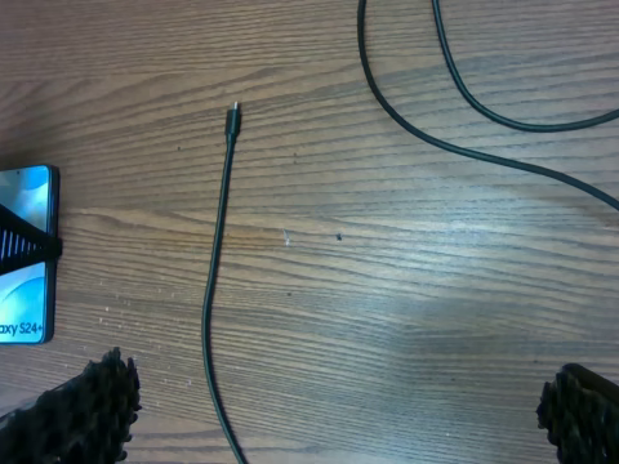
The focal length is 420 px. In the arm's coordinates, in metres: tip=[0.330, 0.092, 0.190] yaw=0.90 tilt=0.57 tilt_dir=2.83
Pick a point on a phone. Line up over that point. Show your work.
Phone: at (18, 294)
Spot straight below the gripper: (416, 309)
Gap right in the picture ≈ -0.342 m
Gap up in the picture ≈ 0.002 m
Picture right, in the arm's axes = (cos(yaw), sin(yaw)) = (cos(0.90), sin(0.90)) = (0.622, 0.783)
Picture up, in the arm's axes = (-sin(yaw), cos(yaw)) = (-0.783, 0.622)
Move = gap right · picture right + gap up · picture up = -0.342 · (0.622, 0.783) + 0.002 · (-0.783, 0.622) = (-0.214, -0.267) m
New position = tip + move = (0.330, 0.092) + (-0.214, -0.267) = (0.116, -0.175) m
Distance to move = √((-0.214)² + (-0.267)²) = 0.342 m
Lined up already (within 0.02 m)? 0.342 ≥ 0.02, so no
